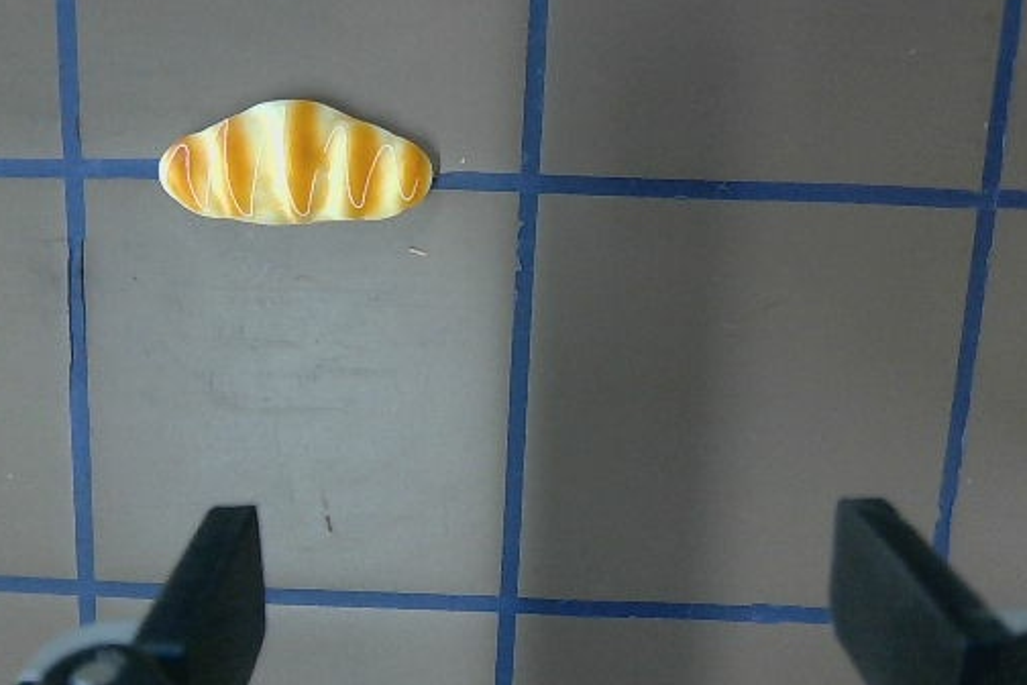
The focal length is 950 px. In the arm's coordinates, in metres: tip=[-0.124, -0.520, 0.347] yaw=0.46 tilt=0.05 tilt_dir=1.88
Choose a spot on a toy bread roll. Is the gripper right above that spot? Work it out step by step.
Toy bread roll: at (296, 166)
Spot straight below the gripper: (510, 259)
Offset right in the picture: about -0.109 m
Offset up in the picture: about 0.052 m
Picture right, in the arm's axes = (cos(yaw), sin(yaw)) = (cos(0.46), sin(0.46)) = (0.896, 0.444)
Picture up, in the arm's axes = (-sin(yaw), cos(yaw)) = (-0.444, 0.896)
Move = offset right * picture right + offset up * picture up = -0.109 * (0.896, 0.444) + 0.052 * (-0.444, 0.896) = (-0.121, -0.002) m
Goal = tip + move = (-0.124, -0.520) + (-0.121, -0.002) = (-0.245, -0.522) m
Length of the move = sqrt((-0.121)^2 + (-0.002)^2) = 0.121 m
Lined up (within 0.02 m)? 0.121 >= 0.02, so no
